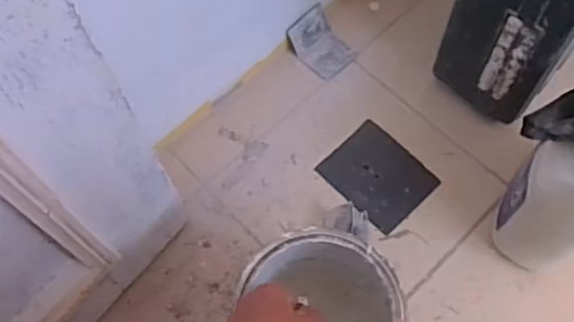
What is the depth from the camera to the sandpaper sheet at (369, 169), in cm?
84.7
